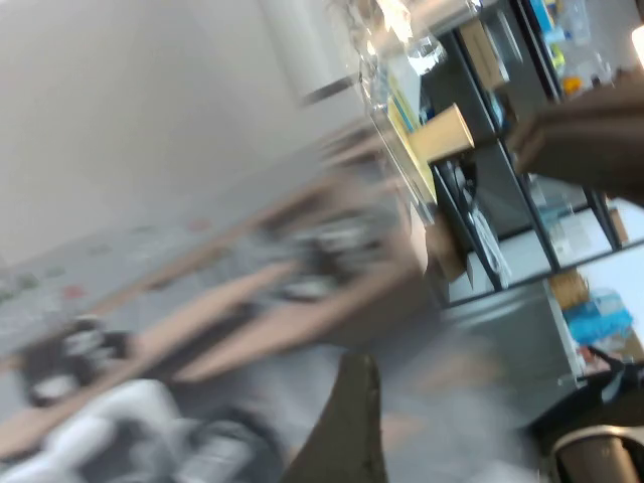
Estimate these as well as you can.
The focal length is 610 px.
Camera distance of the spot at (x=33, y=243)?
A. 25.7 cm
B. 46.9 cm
A.
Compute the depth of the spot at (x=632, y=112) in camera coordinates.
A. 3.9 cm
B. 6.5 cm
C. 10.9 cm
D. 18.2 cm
D.
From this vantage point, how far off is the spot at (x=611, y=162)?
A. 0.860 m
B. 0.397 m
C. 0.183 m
C.
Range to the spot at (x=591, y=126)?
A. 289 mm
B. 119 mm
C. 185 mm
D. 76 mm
C.
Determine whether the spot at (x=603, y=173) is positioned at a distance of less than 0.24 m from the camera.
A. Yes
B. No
A.
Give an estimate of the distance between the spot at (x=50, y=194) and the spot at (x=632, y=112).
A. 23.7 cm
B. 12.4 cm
A.
